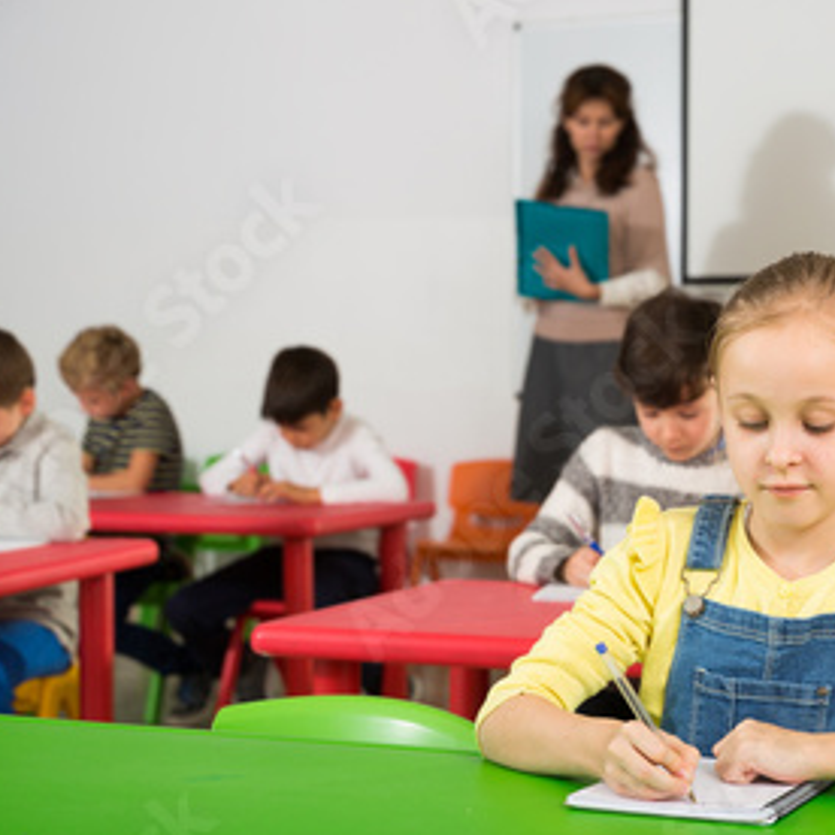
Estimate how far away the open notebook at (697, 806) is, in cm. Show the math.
Opposite edges: (564, 803), (829, 785)
Physical span ≈ 18.3 cm
Span in pixels = √((829 - 564)² + (803 - 785)²) = 266 px
Focal length ≈ 1530 px
Distance from the camera = focal length × physical span / span in pixels = 1530 × 18.3 / 266 = 105.3 cm
